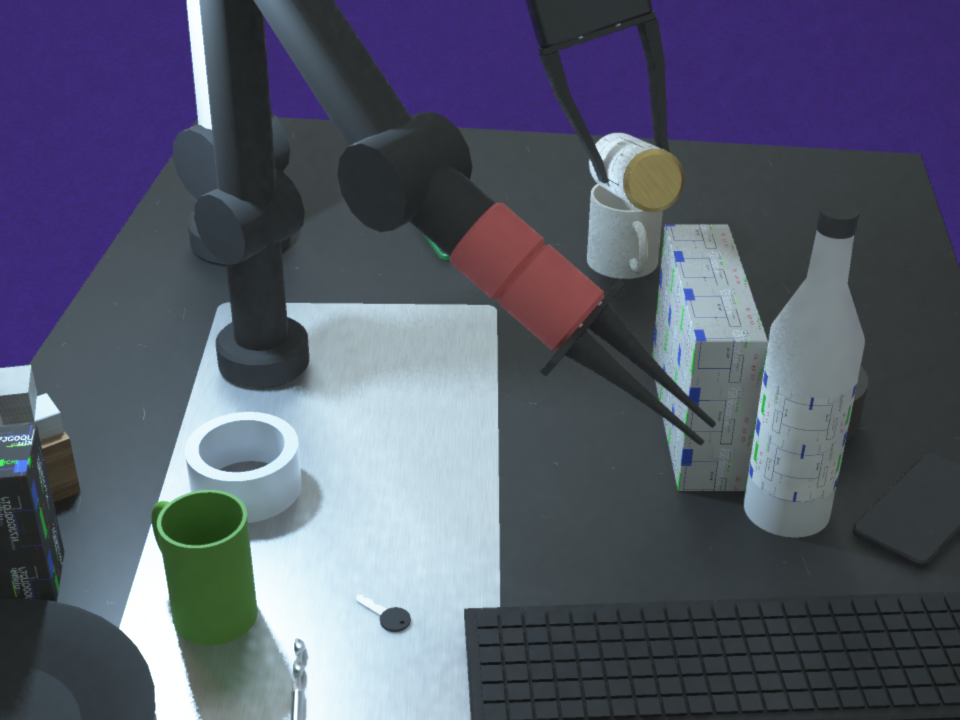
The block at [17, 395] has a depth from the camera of 116 cm.
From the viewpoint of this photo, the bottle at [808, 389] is 111 cm away.
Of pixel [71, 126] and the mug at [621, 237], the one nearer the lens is the mug at [621, 237].
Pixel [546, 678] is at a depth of 103 cm.
